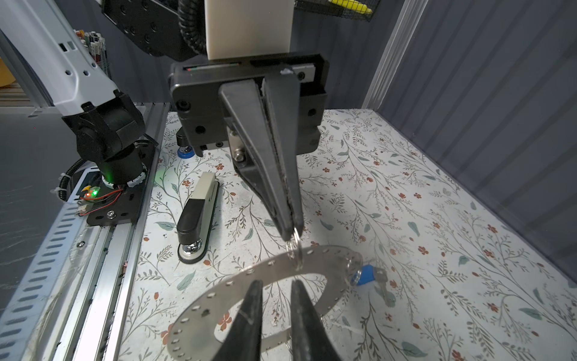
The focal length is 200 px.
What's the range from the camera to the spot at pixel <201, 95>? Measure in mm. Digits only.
115
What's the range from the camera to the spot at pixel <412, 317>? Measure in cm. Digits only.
28.7
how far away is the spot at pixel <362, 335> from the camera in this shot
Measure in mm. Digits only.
265
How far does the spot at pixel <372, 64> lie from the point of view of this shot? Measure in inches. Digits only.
28.0
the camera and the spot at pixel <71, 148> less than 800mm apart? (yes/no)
yes
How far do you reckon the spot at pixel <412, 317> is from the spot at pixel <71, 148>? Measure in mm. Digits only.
693
